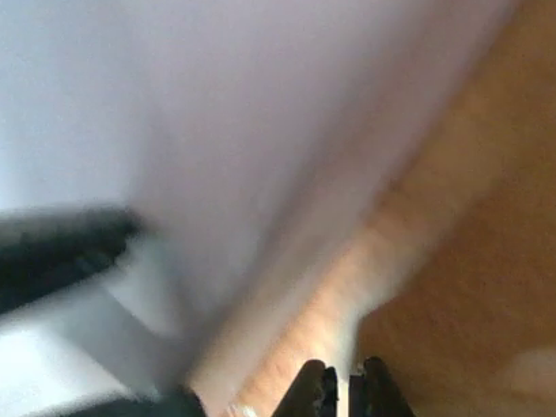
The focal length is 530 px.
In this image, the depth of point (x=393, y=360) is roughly 0.091 m.
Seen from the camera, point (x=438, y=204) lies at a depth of 0.077 m.
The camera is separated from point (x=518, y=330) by 0.074 m.
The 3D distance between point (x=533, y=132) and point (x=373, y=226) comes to 0.030 m.
